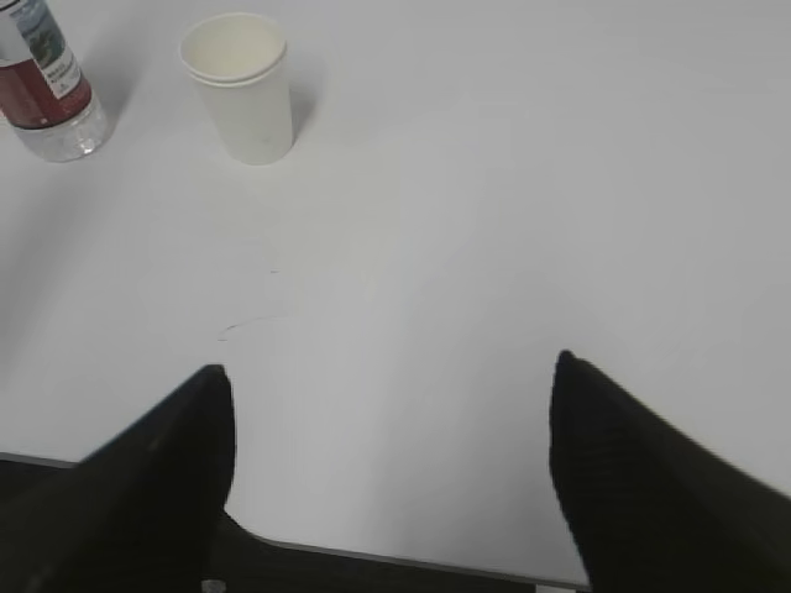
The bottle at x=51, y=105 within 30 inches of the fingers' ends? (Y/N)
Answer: Y
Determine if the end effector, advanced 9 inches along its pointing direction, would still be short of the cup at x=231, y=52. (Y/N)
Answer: Y
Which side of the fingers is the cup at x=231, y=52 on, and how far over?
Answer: 4 inches left
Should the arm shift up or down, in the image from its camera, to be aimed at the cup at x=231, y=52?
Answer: up
